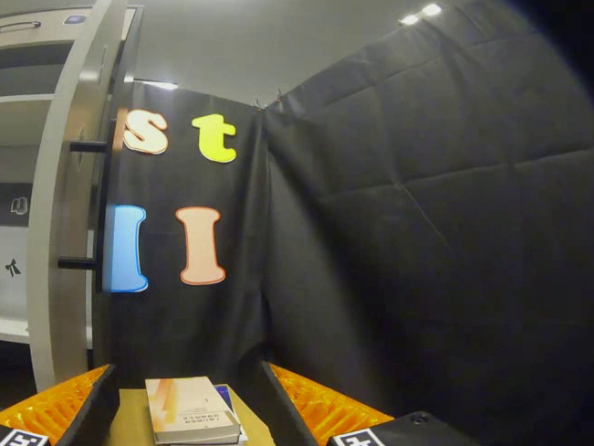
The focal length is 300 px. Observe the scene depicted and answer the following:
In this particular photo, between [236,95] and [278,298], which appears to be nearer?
[278,298]

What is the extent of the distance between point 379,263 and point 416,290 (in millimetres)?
146

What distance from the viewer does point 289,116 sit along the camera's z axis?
117.4 centimetres

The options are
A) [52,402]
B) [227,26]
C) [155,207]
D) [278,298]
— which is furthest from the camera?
[227,26]

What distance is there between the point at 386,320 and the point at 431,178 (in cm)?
44.5

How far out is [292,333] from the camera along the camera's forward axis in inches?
37.88

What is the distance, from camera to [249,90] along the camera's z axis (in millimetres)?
1408

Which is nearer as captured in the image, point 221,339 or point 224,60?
point 221,339

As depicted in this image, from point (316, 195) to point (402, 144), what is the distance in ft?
1.224

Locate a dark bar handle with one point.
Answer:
[101, 207]

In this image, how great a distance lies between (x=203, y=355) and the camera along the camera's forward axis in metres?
0.934

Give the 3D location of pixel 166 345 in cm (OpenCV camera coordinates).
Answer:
(-42.1, 48.1, 84.0)

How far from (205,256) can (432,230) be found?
756 mm

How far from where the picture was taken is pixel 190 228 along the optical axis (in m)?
0.967

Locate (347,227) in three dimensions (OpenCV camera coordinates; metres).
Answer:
(0.162, 0.012, 0.917)

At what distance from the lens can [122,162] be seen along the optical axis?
2.762ft

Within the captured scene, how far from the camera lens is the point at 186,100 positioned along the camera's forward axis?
1114mm

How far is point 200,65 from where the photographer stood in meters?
1.245
